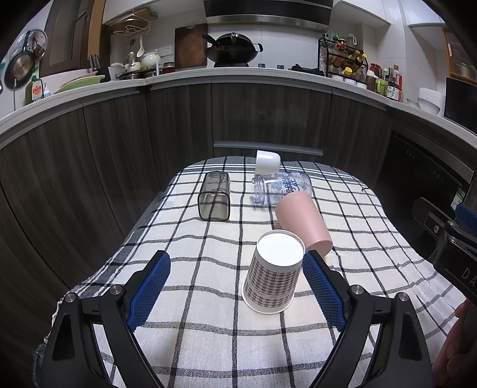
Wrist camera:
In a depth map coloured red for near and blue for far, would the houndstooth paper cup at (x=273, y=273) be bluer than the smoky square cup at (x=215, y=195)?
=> No
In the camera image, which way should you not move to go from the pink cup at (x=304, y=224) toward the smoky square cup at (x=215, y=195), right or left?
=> Right
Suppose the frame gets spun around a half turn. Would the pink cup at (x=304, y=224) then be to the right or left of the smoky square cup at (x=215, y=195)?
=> Left
